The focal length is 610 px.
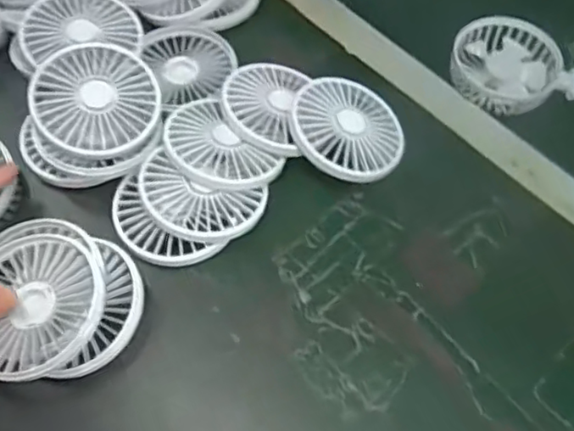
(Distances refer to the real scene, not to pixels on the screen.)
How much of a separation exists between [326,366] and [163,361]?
0.104m

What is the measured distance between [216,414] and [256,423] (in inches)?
0.99

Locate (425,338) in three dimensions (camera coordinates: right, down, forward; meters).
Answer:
(0.090, 0.079, 0.396)

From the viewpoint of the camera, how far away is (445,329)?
0.399 metres

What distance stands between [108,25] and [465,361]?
35.6cm

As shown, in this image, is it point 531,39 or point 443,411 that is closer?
point 443,411

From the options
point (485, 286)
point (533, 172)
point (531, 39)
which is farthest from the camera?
point (531, 39)

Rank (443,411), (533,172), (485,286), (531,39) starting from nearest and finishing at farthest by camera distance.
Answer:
(443,411) < (485,286) < (533,172) < (531,39)

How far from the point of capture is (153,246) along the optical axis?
41.5 centimetres

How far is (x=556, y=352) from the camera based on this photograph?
15.42 inches

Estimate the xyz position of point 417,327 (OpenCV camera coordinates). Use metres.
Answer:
(0.085, 0.073, 0.399)

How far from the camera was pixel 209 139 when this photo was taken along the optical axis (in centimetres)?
43.8

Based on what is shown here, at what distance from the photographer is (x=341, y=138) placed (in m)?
0.435

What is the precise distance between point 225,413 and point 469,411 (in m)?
0.148

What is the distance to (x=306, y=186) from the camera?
445mm

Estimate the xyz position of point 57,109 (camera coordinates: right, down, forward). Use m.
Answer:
(-0.160, -0.073, 0.428)

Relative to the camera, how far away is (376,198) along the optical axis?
44.6 cm

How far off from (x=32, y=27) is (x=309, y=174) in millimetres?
237

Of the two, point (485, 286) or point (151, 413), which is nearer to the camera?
point (151, 413)

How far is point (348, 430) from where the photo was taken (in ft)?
1.203

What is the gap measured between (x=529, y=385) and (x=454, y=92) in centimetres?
24.7

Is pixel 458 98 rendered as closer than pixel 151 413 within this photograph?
No

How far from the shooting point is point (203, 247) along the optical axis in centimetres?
41.3
